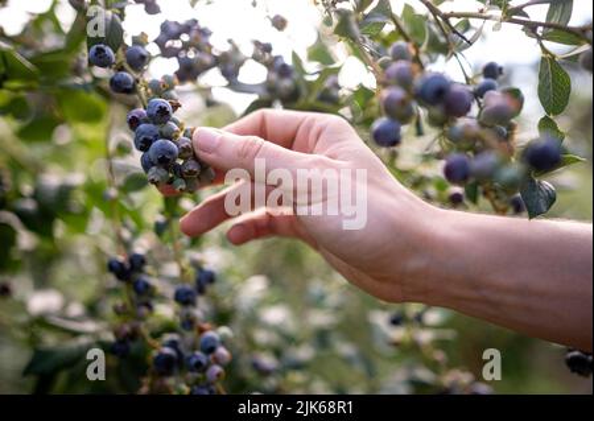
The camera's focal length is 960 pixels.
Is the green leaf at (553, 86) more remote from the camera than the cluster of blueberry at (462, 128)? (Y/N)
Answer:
Y
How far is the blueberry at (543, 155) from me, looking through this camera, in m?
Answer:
0.408 m
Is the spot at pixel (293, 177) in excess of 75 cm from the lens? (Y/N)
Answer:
N
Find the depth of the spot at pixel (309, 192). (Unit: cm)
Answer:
47.2 cm
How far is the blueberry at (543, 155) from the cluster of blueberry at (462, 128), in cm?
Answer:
3.7 cm
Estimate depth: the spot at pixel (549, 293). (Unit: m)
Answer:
0.460 m
